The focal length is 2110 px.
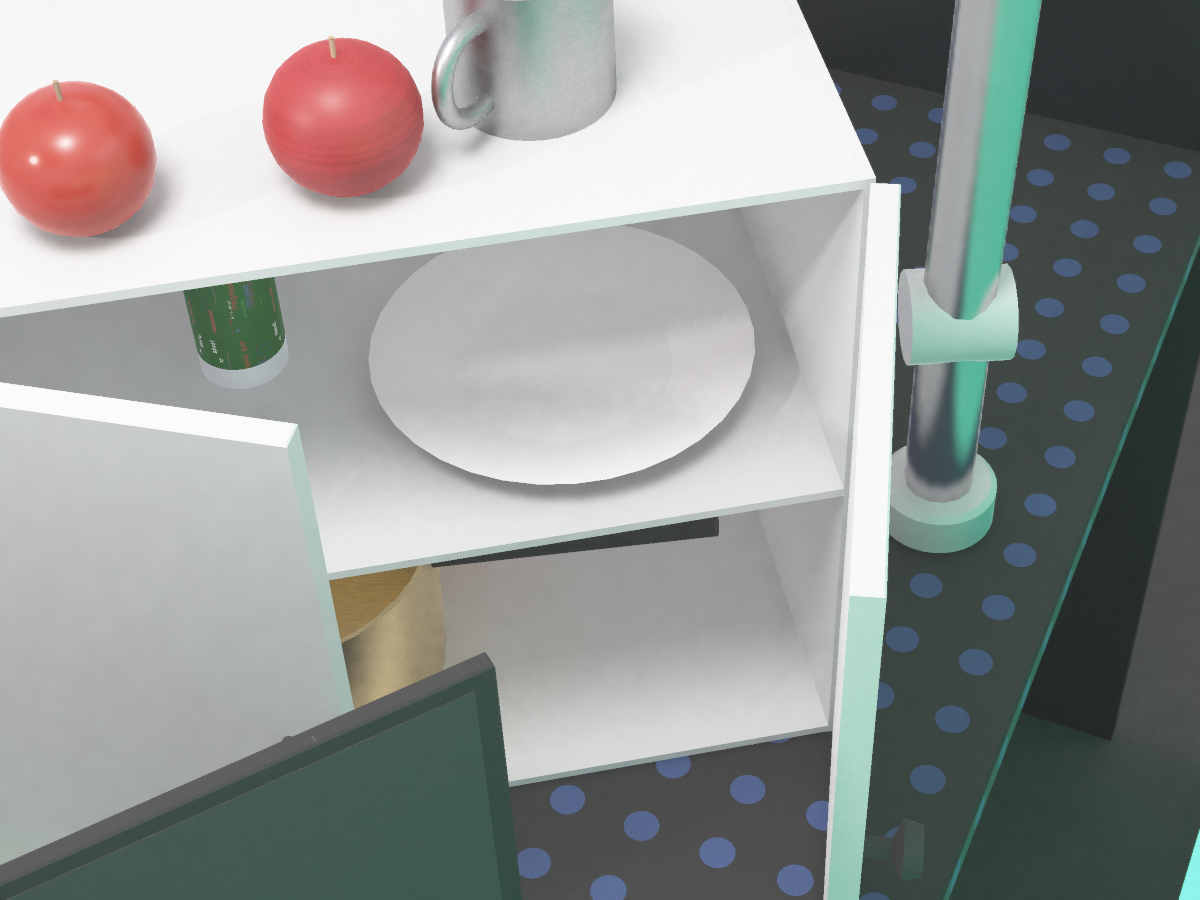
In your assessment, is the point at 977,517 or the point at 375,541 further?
the point at 977,517

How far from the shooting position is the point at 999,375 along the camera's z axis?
1.488 meters

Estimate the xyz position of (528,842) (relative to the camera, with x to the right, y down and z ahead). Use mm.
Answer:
(-42, 229, 1231)

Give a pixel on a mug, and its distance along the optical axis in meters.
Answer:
(525,66), 0.973 meters

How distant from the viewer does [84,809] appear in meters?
1.114

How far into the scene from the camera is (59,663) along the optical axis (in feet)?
3.347

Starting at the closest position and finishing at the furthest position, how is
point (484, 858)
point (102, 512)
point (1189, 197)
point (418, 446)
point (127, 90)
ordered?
point (484, 858), point (102, 512), point (127, 90), point (418, 446), point (1189, 197)

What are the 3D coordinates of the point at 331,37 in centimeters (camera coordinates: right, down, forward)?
(-11.9, -18.2, 93.4)

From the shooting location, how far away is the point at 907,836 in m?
0.957

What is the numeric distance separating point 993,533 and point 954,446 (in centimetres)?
9.2

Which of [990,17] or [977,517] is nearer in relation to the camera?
[990,17]

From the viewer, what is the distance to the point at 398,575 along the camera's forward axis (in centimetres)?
136.3

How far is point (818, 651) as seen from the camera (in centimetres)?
126.5

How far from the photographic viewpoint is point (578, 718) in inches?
50.49

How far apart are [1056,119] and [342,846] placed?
110.3 cm

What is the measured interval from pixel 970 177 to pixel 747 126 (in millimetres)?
204

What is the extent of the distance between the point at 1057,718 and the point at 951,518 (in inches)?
35.87

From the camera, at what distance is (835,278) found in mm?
1064
